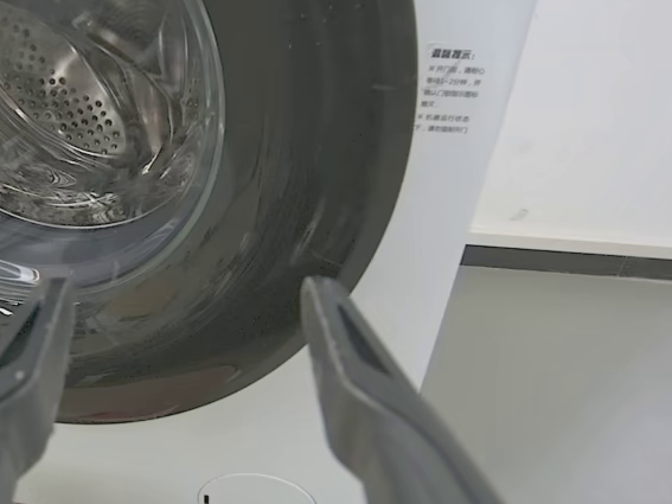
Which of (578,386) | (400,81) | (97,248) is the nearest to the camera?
(400,81)

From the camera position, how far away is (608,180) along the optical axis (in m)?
1.05

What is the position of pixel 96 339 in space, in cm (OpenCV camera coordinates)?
(-17.1, 6.3, 39.9)

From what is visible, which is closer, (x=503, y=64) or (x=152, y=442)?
(x=503, y=64)

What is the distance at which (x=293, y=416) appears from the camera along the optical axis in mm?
492

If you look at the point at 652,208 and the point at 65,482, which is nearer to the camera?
the point at 65,482

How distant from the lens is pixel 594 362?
3.187ft

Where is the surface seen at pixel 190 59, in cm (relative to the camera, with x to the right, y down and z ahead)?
(-8.5, -11.4, 33.8)

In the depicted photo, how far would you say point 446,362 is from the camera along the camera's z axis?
919mm

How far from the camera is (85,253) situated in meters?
0.41

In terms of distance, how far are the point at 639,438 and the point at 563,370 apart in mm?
130

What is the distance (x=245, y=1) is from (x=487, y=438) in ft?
2.21

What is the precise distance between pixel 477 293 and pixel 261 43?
0.85 m

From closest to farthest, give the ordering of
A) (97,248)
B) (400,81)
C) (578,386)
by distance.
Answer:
(400,81) < (97,248) < (578,386)

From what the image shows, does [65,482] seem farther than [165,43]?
Yes

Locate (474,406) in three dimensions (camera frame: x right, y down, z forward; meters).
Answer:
(0.179, 0.208, 0.861)

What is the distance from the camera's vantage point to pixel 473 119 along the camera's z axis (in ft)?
1.18

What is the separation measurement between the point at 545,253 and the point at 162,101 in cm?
89.6

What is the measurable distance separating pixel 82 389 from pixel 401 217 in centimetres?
25.8

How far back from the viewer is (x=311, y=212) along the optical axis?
33.9cm

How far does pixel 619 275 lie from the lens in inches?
46.36

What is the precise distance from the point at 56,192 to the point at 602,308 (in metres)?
0.94

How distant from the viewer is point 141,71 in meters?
0.36
